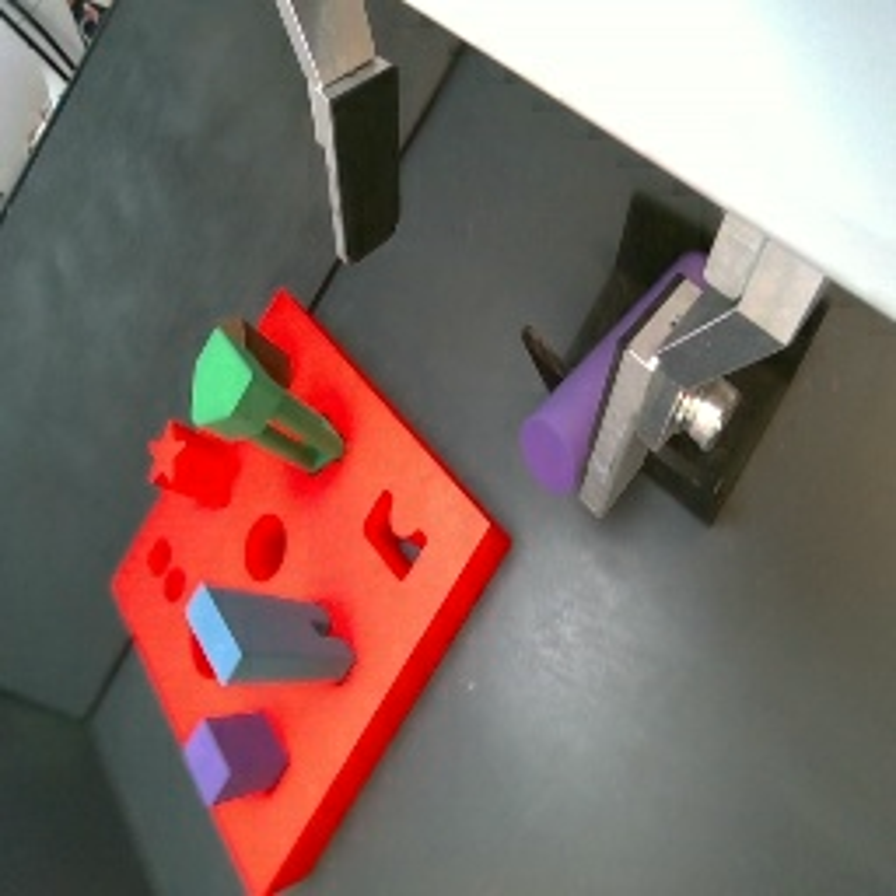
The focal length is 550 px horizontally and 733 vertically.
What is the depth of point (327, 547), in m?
0.364
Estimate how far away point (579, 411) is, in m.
0.252
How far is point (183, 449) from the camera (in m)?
0.367
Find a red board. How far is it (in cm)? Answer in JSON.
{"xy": [327, 540], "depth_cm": 36.5}
